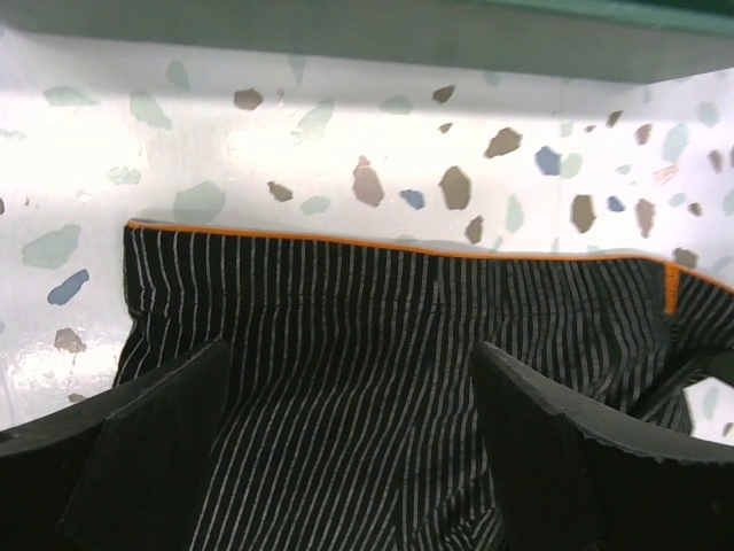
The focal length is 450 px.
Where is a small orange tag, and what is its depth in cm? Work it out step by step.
Location: (671, 270)
Opposite edges: (672, 264), (672, 313)
Size in pixels = 313 − 264 = 49 px
Real size ≈ 2.6 cm
Depth = focal length × real size ÷ size in pixels = 450 × 2.6 ÷ 49 = 23.9 cm
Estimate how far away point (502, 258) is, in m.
0.207
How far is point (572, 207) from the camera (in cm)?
21.6
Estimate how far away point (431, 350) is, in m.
0.201
